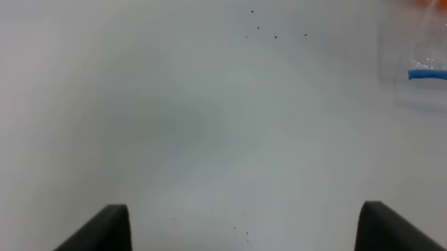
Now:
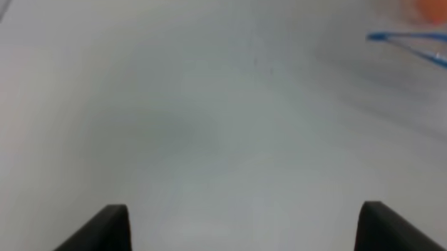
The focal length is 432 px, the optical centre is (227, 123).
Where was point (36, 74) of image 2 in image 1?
[31, 52]
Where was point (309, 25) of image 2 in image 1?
out of view
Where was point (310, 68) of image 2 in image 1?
[314, 41]
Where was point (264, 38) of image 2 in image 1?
[265, 11]
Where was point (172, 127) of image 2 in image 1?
[172, 104]
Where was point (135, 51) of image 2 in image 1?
[131, 27]
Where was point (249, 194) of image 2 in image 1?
[252, 171]
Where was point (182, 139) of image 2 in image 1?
[182, 116]
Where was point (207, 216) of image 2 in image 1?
[209, 194]
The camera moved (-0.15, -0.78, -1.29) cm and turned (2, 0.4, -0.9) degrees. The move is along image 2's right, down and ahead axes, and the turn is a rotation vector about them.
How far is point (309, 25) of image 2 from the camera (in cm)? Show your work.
In image 1: out of view, so can't triangulate
Depth by eye ≈ 47.0 cm
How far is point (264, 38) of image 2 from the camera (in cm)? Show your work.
In image 1: (265, 11)
Lens distortion: small
With the camera's turn undone = (265, 11) rotated by (-2, -0.4, 0.9) degrees = (263, 28)
Shift in y = 28 − 38 = -10 px
Pixels from centre = 28 − 123 = -95 px
Depth = (focal length × move down − pixels from centre × move ahead) ÷ shift = (432 × (-0.78) − (-95) × (-1.29)) ÷ (-10) = (-336.96 − 122.55) ÷ (-10) = -459.51 ÷ (-10) = 46.0 cm
